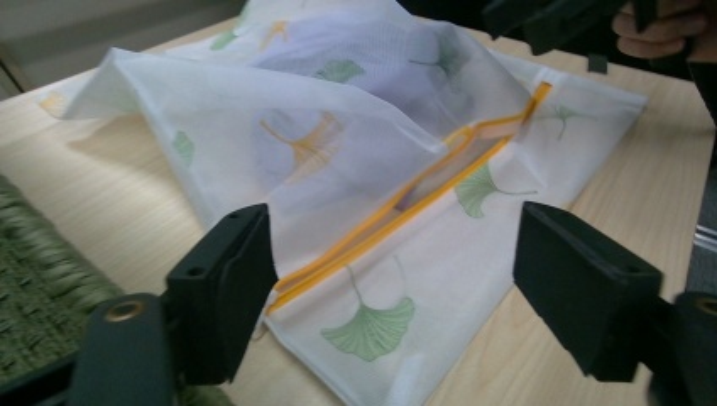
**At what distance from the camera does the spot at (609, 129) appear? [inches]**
12.8 in

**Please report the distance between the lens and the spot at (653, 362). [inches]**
2.6 in

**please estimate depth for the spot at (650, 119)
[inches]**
13.4 in

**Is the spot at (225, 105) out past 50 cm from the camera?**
Nope

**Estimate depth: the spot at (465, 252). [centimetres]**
24.1 cm

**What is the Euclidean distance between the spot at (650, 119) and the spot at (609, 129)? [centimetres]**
5.3 cm

